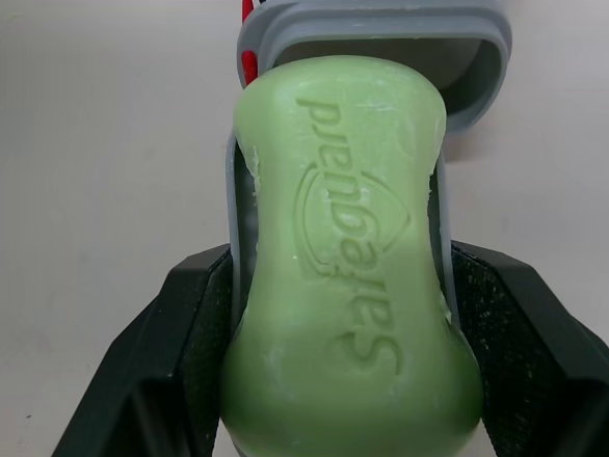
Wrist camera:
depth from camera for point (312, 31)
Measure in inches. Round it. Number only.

4

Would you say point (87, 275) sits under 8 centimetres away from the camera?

No.

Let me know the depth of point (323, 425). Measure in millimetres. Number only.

66

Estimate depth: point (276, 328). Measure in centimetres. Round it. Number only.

7

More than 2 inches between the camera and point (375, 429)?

Yes.

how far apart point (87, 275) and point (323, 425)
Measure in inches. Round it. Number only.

4

